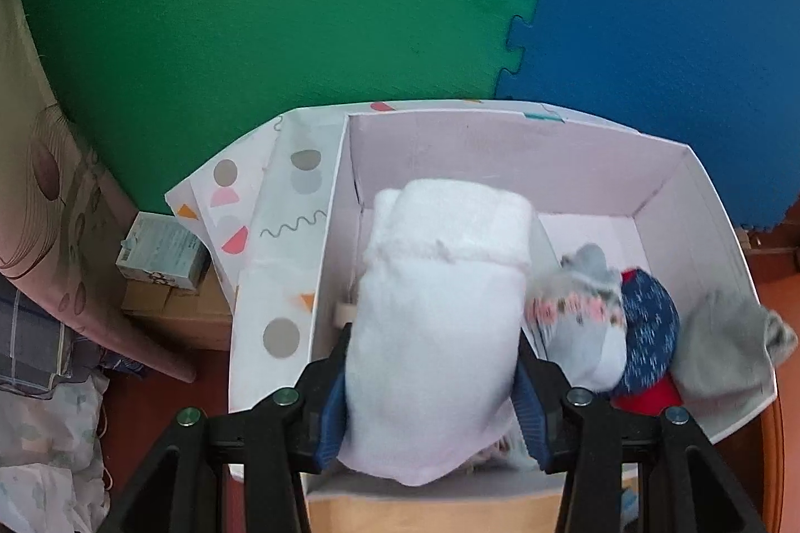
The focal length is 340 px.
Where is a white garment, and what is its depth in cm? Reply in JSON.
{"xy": [432, 353], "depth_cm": 8.6}
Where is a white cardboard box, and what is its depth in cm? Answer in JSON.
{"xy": [636, 195], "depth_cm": 30.2}
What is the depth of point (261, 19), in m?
0.291
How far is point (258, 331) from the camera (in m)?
0.240
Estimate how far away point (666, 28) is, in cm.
29.8
